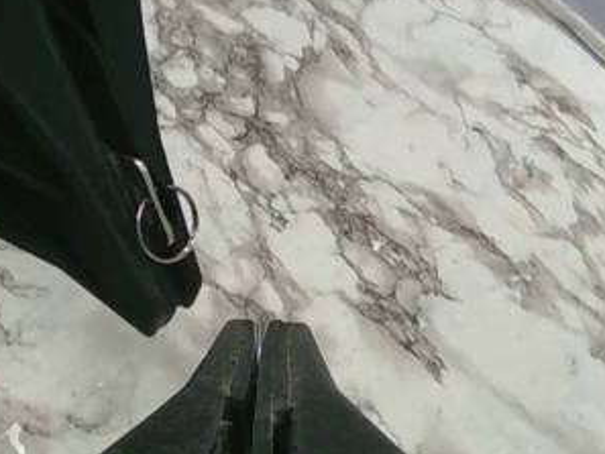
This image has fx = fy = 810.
[request] camera to pixel x=166, y=279 distance pls
No need to be exact.
[reply] 185 mm
[request] If I'm looking through this camera, how far away is pixel x=339, y=253? No need to be exact.
[reply] 457 mm
[request] is pixel x=571, y=389 further away than 1000 mm from cam
[reply] Nope
[request] Not the pixel distance, the real one: how far is pixel x=111, y=355 from pixel x=339, y=253? No need to be exact.
[reply] 143 mm
[request] Which one is less deep in the scene, pixel x=41, y=361 or pixel x=373, y=224?
[reply] Pixel x=41, y=361
[request] From the camera's point of view, is pixel x=111, y=355 more than 870 mm away?
[reply] Nope
